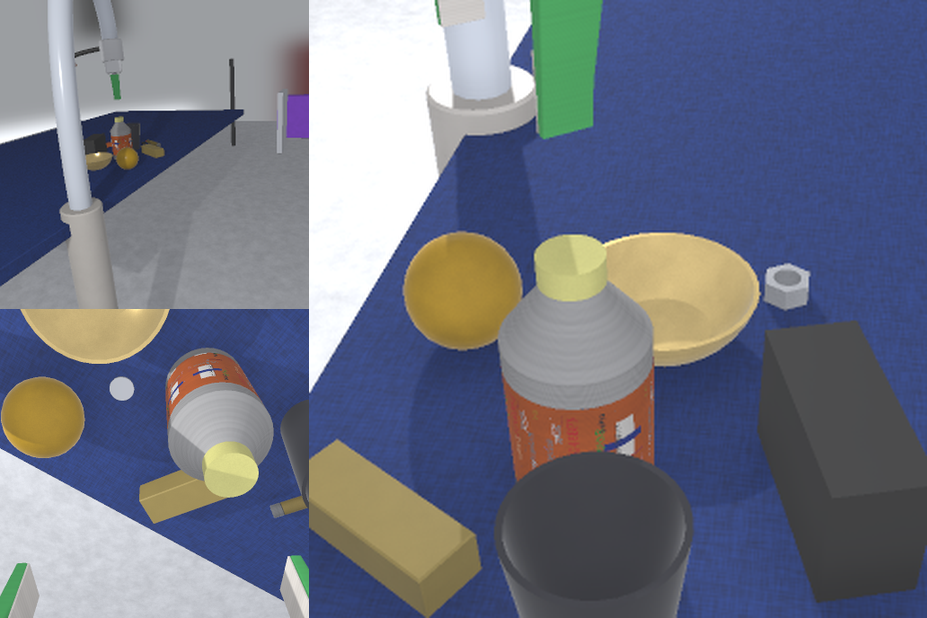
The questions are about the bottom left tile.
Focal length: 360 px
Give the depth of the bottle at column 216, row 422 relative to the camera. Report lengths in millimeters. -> 215 millimeters
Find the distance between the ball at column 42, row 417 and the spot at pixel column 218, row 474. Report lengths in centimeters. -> 14.2 centimeters
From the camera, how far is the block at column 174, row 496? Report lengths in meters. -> 0.352 meters
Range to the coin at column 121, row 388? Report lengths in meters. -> 0.320 meters
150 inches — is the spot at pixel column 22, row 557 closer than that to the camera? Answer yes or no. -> Yes
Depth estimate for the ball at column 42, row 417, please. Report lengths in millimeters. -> 269 millimeters
